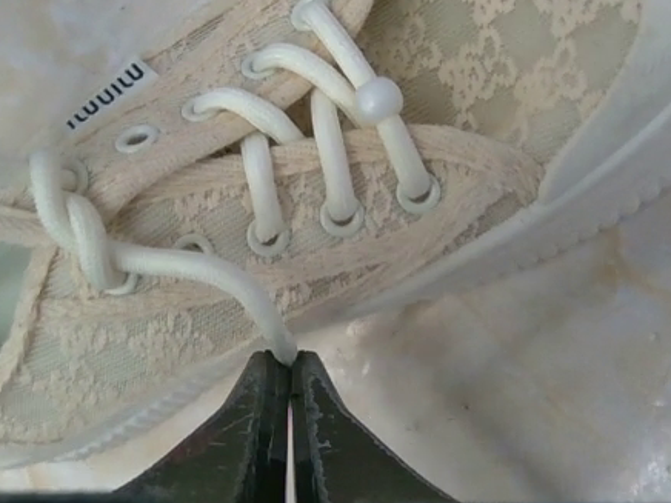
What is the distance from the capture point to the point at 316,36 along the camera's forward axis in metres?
0.139

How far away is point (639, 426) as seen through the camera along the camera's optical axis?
0.169 m

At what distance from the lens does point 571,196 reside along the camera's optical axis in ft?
0.441

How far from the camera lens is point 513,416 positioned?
178 mm

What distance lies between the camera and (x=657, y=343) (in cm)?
16.8

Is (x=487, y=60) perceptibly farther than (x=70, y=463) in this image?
No

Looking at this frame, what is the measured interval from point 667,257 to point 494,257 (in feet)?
0.167

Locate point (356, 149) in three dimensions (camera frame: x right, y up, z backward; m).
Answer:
(0.004, 0.020, -0.135)

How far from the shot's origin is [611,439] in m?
0.170

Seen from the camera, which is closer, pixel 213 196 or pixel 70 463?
pixel 213 196

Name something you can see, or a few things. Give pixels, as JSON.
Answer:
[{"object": "lace", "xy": [179, 269]}]

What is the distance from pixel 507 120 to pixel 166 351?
8.6 centimetres

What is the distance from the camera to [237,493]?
7.2 centimetres

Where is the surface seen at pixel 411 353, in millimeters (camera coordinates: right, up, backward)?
(21, -28, -186)

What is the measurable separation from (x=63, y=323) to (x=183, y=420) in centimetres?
8.3

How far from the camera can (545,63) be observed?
136 millimetres

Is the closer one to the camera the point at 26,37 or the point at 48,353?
the point at 48,353

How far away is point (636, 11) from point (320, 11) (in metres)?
0.060
